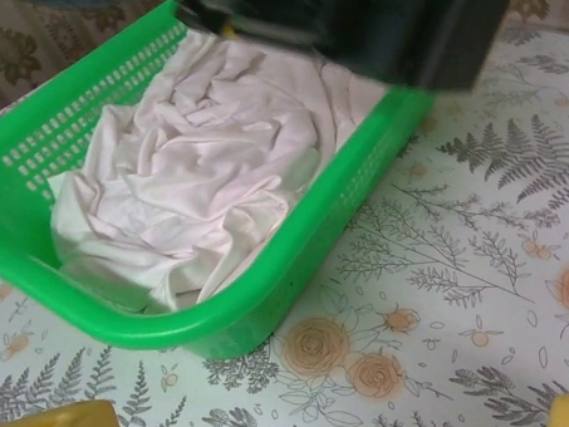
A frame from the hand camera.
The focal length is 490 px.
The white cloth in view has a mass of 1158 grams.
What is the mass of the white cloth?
The white cloth has a mass of 1158 grams.
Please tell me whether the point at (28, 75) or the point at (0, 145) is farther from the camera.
The point at (28, 75).
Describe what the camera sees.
A green container holding crumpled white fabric sits on a pale surface printed with flowers and ferns. A blurry dark object hangs over the top of the view, and bits of yellow show at the bottom edge.
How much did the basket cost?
Can't tell from the photo.
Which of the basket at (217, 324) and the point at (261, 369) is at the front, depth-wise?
The basket at (217, 324).
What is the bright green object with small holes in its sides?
It is a plastic basket.
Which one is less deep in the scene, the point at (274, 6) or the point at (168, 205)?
The point at (274, 6).
